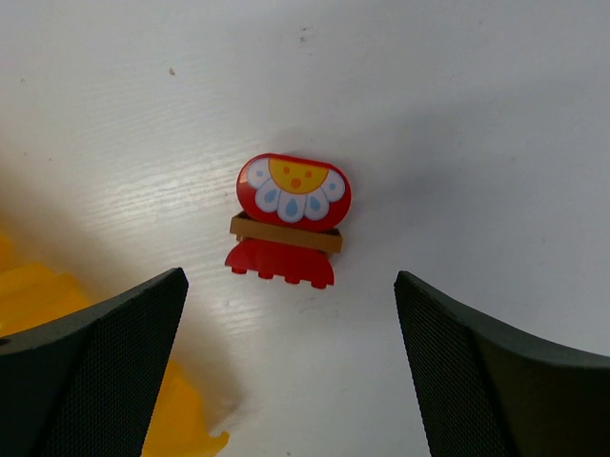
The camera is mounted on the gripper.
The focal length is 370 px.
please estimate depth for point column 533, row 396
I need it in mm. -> The camera is 61 mm from point column 533, row 396.
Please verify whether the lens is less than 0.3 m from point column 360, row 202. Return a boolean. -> True
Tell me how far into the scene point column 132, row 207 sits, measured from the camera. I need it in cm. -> About 24.0 cm.
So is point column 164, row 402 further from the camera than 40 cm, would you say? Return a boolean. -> False
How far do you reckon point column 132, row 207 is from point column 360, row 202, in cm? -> Straight line: 14.7 cm.
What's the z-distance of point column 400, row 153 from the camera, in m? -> It's about 0.230 m away.
